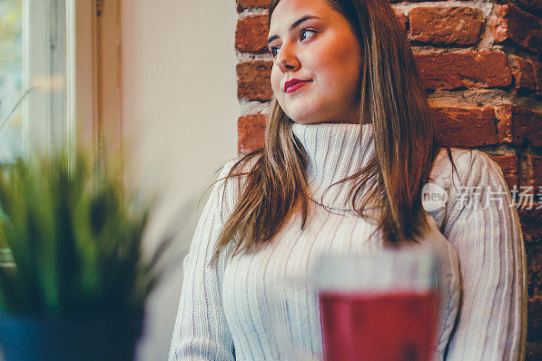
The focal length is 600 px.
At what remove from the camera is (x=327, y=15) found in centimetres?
122

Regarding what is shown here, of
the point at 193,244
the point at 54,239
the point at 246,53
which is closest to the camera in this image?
the point at 54,239

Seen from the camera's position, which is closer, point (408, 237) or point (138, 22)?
point (408, 237)

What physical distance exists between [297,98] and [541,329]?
71cm

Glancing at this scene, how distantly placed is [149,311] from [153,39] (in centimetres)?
123

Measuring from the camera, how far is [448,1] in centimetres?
129

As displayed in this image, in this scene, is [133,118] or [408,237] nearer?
[408,237]

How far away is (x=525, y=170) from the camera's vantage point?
4.19ft

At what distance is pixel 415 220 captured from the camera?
104 centimetres

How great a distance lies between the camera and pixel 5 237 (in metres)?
0.40

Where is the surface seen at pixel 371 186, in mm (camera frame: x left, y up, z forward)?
(-191, -11, 1143)

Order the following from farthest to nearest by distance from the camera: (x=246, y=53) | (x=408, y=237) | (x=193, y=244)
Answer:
(x=246, y=53) → (x=193, y=244) → (x=408, y=237)

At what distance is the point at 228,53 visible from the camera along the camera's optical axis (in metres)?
1.52

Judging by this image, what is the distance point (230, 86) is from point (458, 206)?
2.23 feet

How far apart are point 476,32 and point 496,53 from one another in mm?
60

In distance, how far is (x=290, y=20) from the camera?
123 cm

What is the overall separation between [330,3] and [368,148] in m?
0.30

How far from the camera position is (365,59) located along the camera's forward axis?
1242mm

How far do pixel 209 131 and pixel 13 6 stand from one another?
57cm

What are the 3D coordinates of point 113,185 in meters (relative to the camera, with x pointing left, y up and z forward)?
(0.11, 0.00, 0.42)

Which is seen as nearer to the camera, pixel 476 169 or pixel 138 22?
pixel 476 169

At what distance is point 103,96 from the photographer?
1548mm

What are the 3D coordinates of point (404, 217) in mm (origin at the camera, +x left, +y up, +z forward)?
(-229, -63, 1035)
